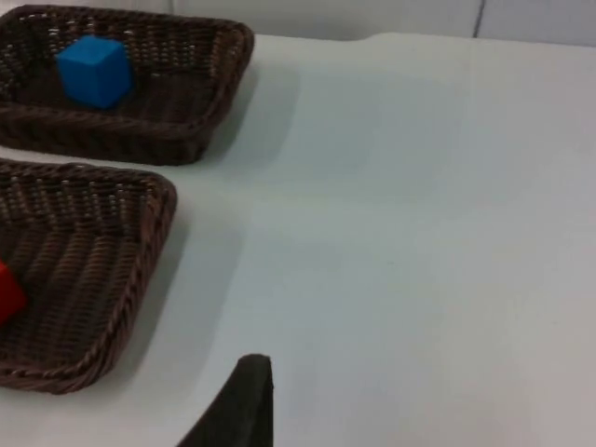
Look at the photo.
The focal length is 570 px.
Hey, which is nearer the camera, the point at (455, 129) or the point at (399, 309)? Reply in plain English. Comparing the point at (455, 129) with the point at (399, 309), the nearer to the camera is the point at (399, 309).
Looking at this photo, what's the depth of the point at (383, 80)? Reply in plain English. The point at (383, 80) has a depth from the camera of 26.1 inches.
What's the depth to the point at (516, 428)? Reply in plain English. The point at (516, 428) is at a depth of 15.4 inches.
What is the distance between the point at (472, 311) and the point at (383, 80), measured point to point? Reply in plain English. The point at (472, 311) and the point at (383, 80) sit about 12.7 inches from each other.
